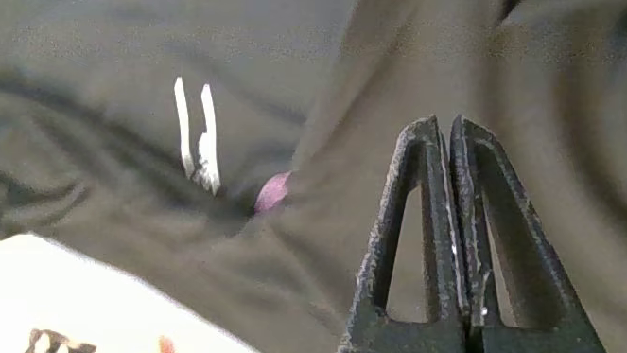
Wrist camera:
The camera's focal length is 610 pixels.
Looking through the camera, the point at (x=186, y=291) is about 34cm away.
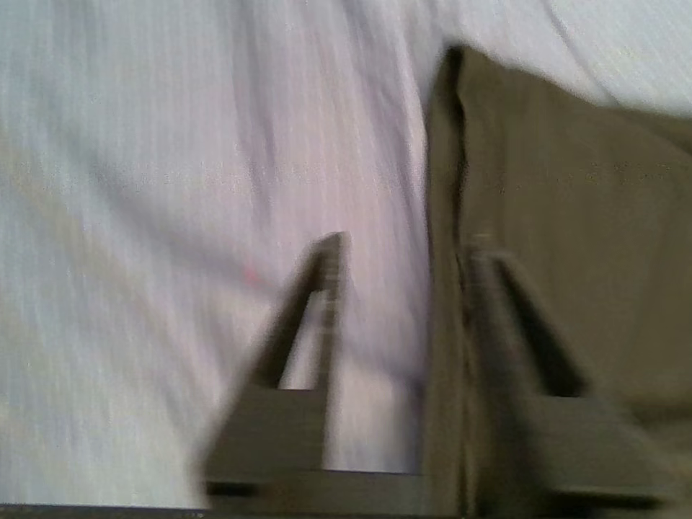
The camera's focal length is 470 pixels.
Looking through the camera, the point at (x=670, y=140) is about 25cm away.
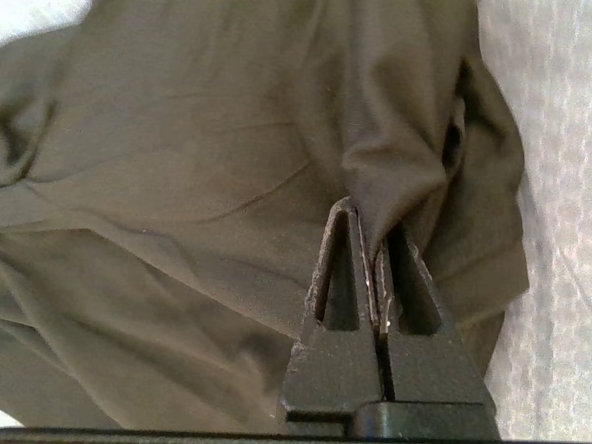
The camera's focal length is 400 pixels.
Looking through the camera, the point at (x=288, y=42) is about 15cm away.
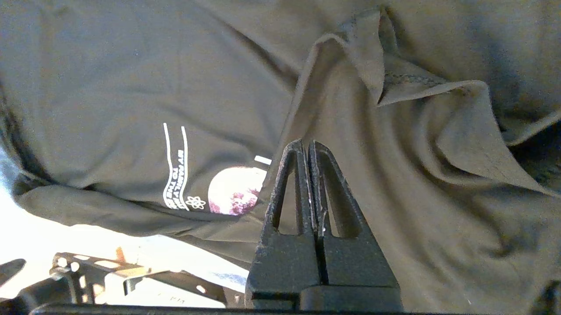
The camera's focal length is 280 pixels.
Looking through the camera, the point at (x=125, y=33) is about 25cm away.
